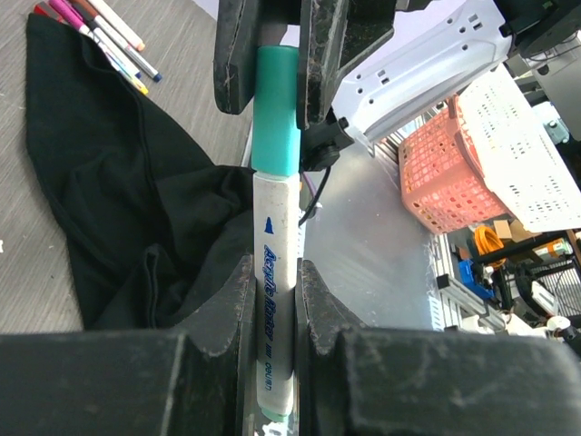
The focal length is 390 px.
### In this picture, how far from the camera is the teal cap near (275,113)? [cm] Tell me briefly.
Looks like 9.3 cm.

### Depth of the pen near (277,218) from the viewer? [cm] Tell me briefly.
It's 10.4 cm away.

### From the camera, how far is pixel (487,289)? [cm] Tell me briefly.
314.2 cm or so.

